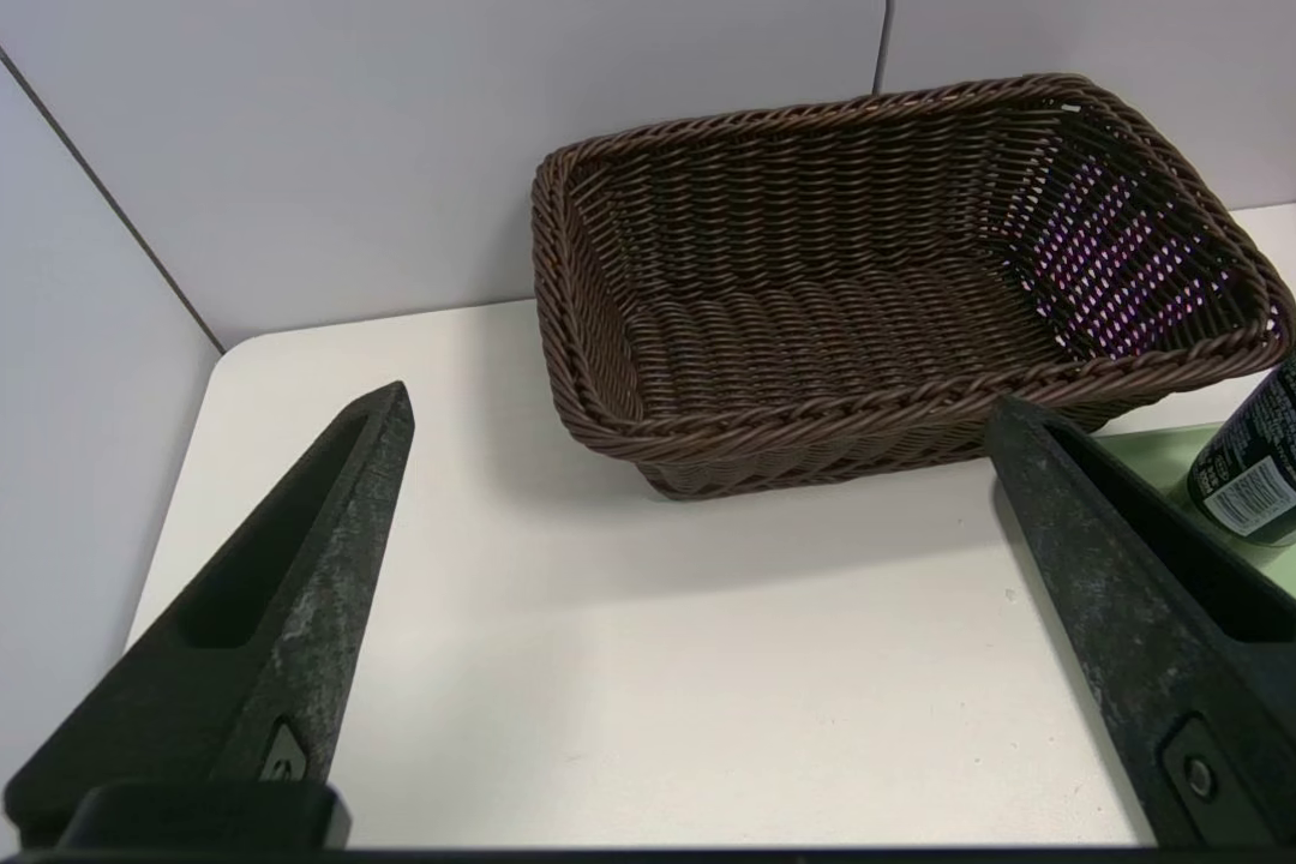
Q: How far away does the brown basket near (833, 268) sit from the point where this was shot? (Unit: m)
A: The brown basket near (833, 268) sits about 0.453 metres away.
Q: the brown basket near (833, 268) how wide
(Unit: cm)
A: 19.0 centimetres, roughly.
